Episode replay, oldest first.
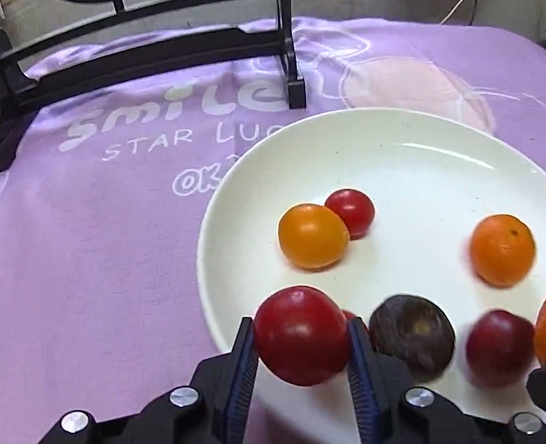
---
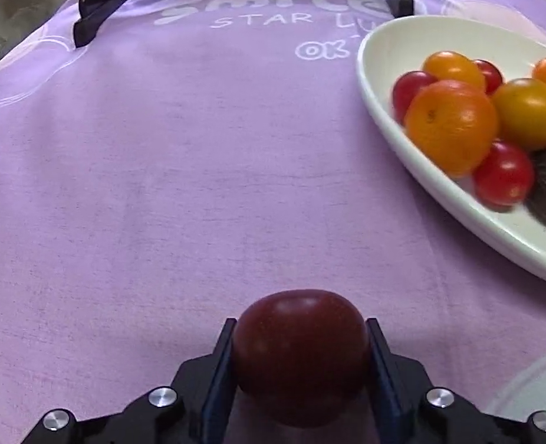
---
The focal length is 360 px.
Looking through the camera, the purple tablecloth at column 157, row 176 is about 18 cm away.
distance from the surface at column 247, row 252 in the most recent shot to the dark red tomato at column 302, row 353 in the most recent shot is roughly 7 cm
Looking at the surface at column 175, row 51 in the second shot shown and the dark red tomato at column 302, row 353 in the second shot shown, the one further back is the surface at column 175, row 51 in the second shot shown.
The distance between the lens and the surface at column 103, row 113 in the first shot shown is 36 cm.
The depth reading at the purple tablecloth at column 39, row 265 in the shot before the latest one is 23 cm.
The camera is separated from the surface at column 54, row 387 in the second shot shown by 11 cm.
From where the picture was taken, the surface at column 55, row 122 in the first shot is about 37 cm away.
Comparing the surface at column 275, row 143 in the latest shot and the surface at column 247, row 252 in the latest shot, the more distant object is the surface at column 275, row 143 in the latest shot.
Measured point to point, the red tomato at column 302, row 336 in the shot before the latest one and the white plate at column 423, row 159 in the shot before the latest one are 21 cm apart.
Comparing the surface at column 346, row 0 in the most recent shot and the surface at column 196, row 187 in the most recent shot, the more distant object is the surface at column 346, row 0 in the most recent shot.
